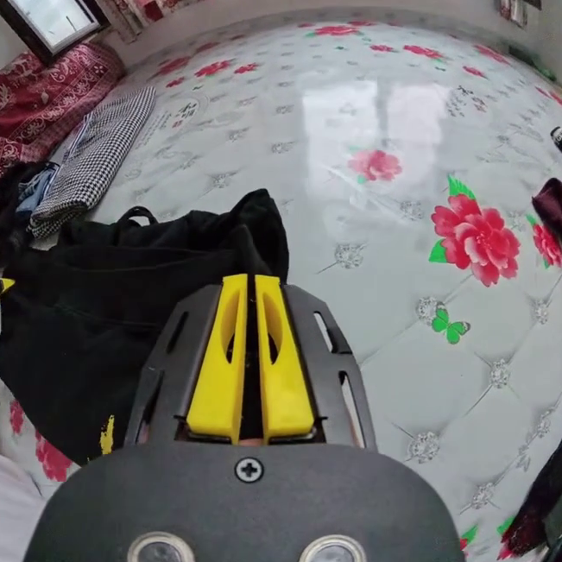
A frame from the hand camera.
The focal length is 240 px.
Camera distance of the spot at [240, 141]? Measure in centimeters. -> About 43.1 cm
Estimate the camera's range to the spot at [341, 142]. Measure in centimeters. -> About 38.3 cm
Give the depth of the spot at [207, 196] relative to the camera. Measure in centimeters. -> About 38.2 cm
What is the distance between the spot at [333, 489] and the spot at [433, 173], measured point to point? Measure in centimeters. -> About 43.1 cm
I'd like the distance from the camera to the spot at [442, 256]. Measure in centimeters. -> About 28.0 cm
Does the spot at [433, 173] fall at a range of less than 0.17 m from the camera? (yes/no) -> No
